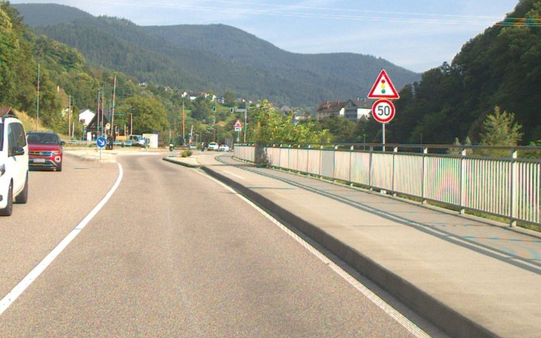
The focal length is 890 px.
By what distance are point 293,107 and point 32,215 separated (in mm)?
31212

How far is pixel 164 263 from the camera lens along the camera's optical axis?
10.8 m

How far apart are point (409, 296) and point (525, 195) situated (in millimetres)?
5879

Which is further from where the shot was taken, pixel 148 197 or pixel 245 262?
pixel 148 197

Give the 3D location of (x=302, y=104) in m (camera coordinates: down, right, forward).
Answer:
(-3.21, 1.67, 47.16)

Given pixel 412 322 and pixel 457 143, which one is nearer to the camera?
pixel 412 322

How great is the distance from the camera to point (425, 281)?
28.4 feet

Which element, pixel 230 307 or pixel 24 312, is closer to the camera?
pixel 24 312

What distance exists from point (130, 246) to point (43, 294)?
3.66 m

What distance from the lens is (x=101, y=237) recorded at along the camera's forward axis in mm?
13216

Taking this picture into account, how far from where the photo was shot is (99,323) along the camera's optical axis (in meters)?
7.31

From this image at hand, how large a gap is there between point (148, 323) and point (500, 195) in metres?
9.00

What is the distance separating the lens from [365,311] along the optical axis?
8.09 meters

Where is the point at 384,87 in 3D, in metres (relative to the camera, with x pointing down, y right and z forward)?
(-2.04, 2.95, 23.59)

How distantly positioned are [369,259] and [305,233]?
13.3ft

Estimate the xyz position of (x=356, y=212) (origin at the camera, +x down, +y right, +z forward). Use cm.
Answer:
(74, 155, 1636)

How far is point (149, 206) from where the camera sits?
19.2 m

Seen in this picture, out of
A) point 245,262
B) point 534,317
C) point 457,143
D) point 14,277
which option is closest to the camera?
point 534,317

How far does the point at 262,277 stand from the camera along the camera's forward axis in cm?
986

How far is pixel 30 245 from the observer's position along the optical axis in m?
12.2

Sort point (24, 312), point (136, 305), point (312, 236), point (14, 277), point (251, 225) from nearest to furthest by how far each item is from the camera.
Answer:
point (24, 312)
point (136, 305)
point (14, 277)
point (312, 236)
point (251, 225)

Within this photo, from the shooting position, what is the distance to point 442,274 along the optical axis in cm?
907

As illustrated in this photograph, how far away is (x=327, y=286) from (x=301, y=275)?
0.76m
